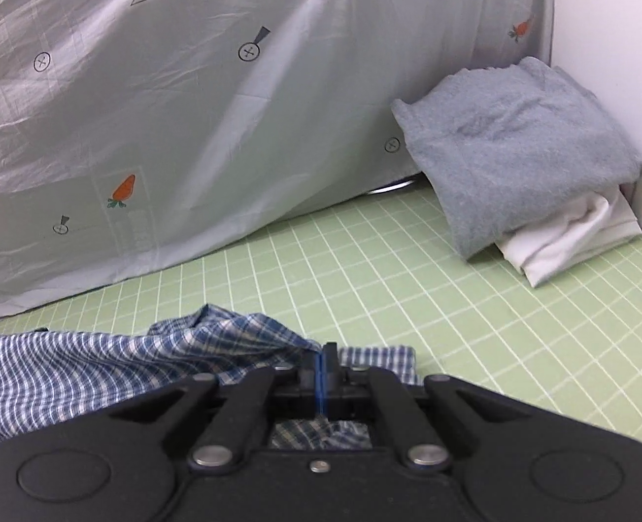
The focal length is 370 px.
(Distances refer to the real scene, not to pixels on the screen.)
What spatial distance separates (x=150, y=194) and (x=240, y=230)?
157 millimetres

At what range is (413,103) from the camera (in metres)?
0.510

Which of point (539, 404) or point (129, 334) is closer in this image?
point (539, 404)

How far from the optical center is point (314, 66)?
1.451 feet

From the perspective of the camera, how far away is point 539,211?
0.368m

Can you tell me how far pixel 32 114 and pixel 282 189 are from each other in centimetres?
40.3

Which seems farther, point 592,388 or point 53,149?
point 53,149

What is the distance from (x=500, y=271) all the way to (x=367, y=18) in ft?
1.245

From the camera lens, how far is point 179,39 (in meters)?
0.377

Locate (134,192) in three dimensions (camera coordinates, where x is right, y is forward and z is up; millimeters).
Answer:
(-285, 500, 103)

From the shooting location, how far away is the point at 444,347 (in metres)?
0.355

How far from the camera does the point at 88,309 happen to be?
516 millimetres

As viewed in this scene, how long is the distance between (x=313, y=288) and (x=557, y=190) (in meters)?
0.328

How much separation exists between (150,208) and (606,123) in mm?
686

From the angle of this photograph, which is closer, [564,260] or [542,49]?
[564,260]

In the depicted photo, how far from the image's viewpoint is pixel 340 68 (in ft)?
1.483

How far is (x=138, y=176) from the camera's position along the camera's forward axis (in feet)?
1.587

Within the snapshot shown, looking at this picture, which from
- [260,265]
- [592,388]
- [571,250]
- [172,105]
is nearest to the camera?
[592,388]

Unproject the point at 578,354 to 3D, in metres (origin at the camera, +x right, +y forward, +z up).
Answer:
(0.266, 0.301, -0.097)

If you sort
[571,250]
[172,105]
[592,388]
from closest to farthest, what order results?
[592,388] < [571,250] < [172,105]

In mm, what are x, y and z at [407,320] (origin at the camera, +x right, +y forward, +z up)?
(95, 394, -66)

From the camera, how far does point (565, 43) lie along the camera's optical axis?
0.434 m

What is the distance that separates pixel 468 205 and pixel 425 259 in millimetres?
98
